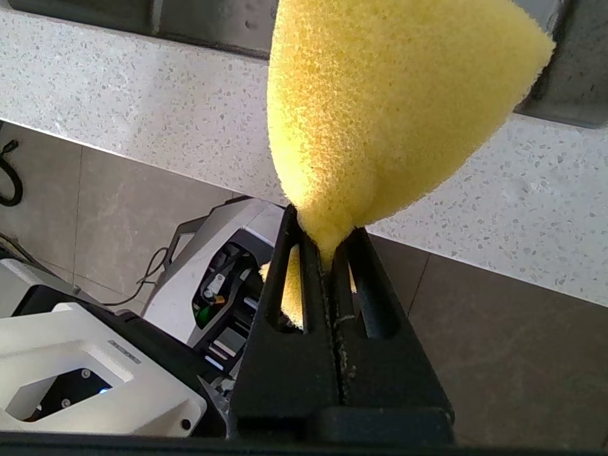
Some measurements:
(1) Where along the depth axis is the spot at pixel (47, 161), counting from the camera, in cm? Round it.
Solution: The depth is 151 cm.
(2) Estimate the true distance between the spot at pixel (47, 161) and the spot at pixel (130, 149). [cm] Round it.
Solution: About 145 cm.
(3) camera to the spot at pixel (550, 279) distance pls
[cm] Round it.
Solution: 28 cm or so.
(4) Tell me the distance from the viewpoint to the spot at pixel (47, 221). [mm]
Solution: I'd say 1574 mm.
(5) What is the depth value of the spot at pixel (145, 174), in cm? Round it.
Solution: Approximately 142 cm.
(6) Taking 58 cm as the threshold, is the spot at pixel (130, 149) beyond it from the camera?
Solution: No.
